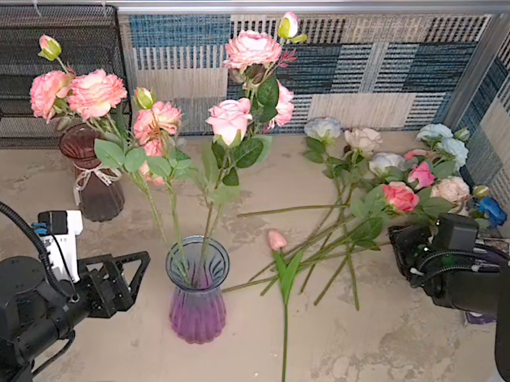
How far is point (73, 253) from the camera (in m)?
0.602
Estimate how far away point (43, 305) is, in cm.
52.5
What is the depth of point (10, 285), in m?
0.492
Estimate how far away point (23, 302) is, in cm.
49.6
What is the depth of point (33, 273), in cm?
51.2
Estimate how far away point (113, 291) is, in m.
0.602
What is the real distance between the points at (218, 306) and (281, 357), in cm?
14.5
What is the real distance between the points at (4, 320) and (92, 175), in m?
0.496
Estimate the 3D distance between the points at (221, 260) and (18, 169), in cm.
64.7
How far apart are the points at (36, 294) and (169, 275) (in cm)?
27.3
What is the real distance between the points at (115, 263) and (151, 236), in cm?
45.2
